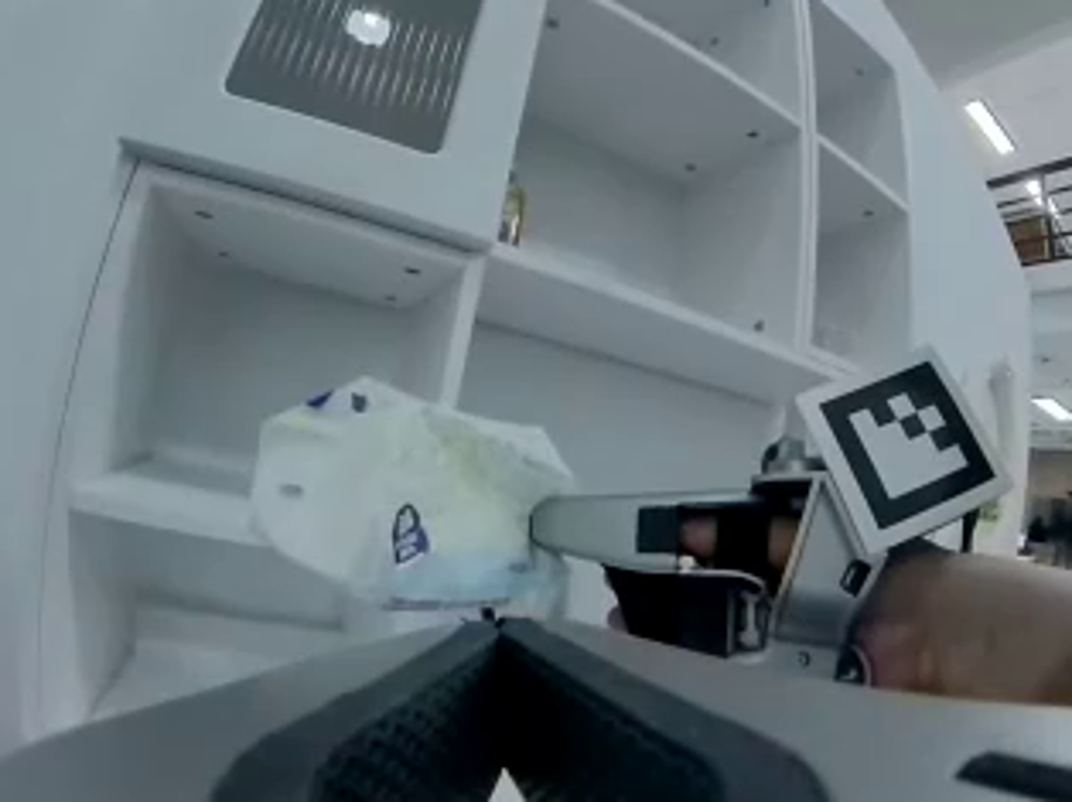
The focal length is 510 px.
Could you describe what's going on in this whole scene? A white shelving unit with mostly empty compartments fills much of the view, seen at a tilt. In front of it, a hand-held gripper with a black-and-white square marker reaches in from the right beside a crumpled, pale plastic package. The dark jaws of another gripper are at the bottom edge, and ceiling lights show at the far right.
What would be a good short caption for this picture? A gripper with a square marker holds a pale plastic package in front of white shelves.
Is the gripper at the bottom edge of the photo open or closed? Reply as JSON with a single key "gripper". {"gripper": "closed"}
Whats the length of the pack near 387,493
Give it in centimeters. Reply in plain English. The longest side of the pack near 387,493 is approximately 12.8 cm.
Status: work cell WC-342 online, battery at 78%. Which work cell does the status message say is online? WC-342
What gripper opening do I need for the pack near 387,493 in centimeters? Reply in plain English. The pack near 387,493 is roughly 8.6 cm across.
